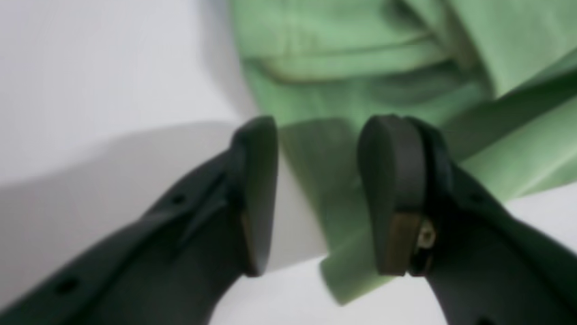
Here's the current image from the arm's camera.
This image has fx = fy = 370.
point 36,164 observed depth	15 centimeters
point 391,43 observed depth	11 centimeters
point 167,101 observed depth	13 centimeters
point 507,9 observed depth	10 centimeters
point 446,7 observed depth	10 centimeters
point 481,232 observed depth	7 centimeters
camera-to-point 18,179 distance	15 centimeters
